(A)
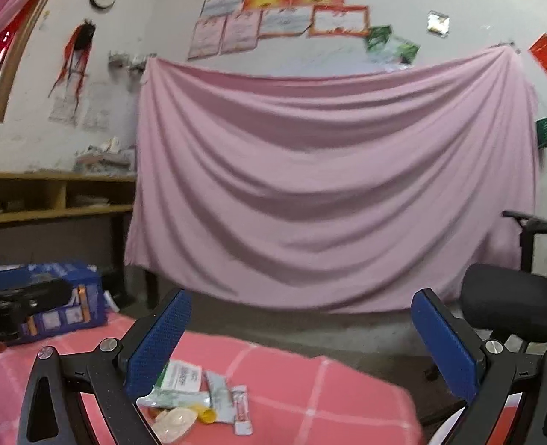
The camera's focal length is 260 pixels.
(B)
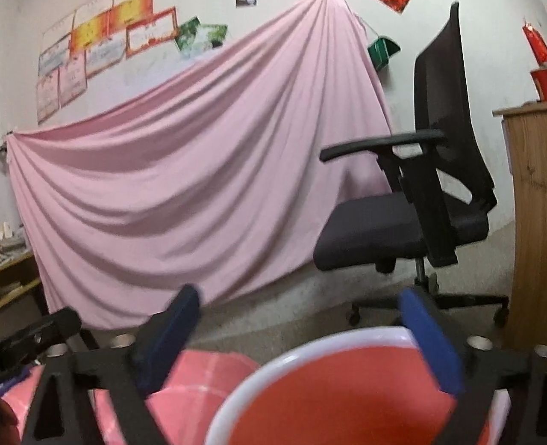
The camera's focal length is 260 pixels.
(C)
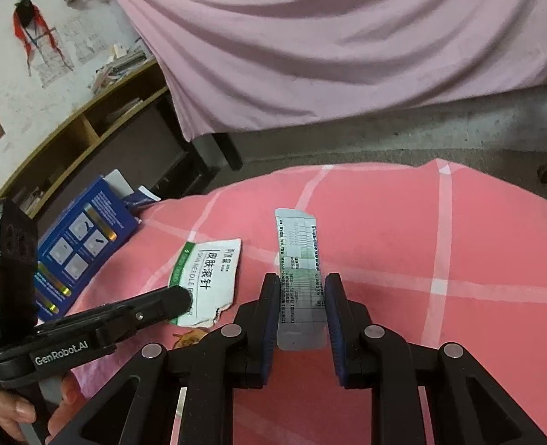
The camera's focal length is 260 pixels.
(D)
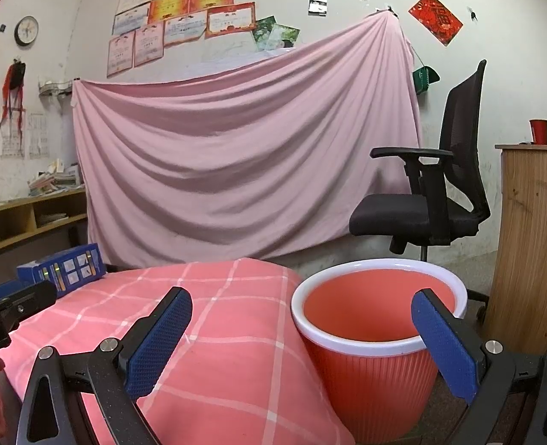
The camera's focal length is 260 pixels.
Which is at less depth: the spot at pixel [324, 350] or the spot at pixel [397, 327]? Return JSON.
{"result": "spot at pixel [324, 350]"}

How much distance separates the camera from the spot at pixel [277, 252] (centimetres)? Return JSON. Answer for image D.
{"result_cm": 125.6}

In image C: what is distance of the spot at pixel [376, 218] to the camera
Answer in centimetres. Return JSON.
{"result_cm": 16.6}

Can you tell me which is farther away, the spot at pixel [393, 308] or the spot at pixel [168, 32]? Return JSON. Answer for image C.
{"result": "spot at pixel [168, 32]"}

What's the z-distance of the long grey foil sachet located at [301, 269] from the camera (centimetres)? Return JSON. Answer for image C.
{"result_cm": 13.1}

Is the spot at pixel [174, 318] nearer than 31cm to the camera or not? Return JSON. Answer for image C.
{"result": true}

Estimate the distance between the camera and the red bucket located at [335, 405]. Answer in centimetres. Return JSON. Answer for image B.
{"result_cm": 25.1}

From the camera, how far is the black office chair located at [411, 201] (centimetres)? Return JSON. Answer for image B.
{"result_cm": 41.1}

